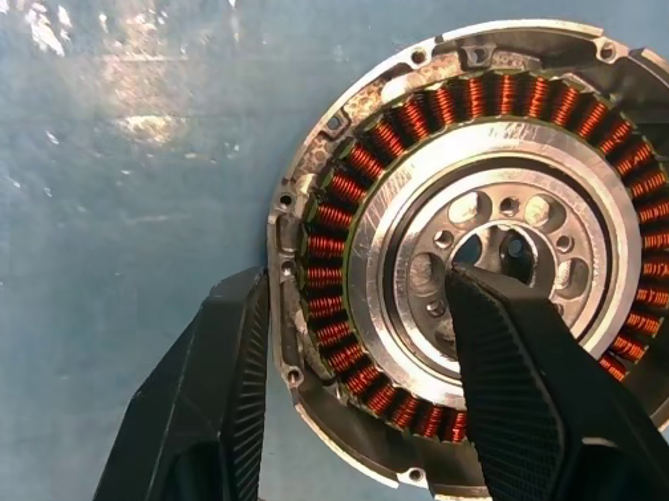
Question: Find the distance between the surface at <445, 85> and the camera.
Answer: about 4.1 inches

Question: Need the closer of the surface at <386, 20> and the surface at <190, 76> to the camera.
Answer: the surface at <190, 76>

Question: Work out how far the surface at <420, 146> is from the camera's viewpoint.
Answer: about 4.2 inches

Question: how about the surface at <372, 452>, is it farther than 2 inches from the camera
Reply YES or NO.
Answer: YES

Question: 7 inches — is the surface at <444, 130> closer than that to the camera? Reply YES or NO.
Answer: YES

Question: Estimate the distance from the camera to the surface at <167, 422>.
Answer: about 2.4 inches

